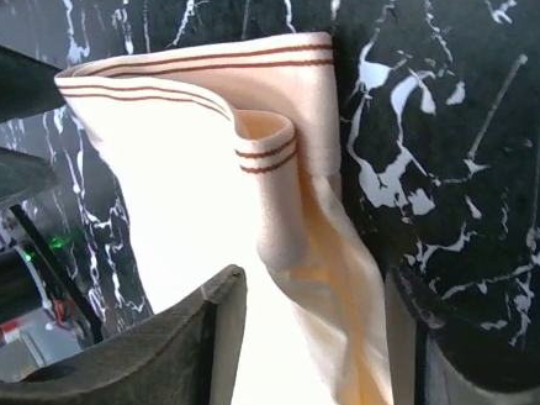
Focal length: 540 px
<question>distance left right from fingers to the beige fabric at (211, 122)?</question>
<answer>left 3.1 cm</answer>
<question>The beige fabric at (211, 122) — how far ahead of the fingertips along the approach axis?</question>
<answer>4.4 cm</answer>
